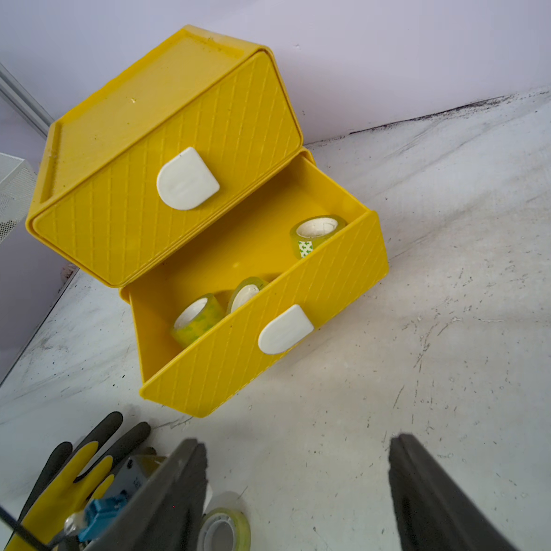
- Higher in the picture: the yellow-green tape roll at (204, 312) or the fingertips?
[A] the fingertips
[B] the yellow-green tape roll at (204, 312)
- B
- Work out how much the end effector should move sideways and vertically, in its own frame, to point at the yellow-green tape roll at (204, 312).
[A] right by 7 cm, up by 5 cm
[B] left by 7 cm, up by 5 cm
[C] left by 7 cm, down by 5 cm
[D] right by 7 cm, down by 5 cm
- C
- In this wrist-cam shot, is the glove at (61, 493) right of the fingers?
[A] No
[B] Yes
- A
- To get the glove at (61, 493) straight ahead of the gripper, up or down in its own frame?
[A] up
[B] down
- B
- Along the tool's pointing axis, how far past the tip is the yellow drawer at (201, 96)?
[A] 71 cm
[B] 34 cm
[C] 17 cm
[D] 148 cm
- C
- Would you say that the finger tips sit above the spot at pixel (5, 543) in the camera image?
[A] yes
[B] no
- A
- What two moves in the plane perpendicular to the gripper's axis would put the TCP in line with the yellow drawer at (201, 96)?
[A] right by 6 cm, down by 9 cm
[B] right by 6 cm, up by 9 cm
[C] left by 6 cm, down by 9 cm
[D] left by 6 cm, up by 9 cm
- D
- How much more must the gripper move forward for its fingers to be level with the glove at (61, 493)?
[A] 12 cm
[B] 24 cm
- A
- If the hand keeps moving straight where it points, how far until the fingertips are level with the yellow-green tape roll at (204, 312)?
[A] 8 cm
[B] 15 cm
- B
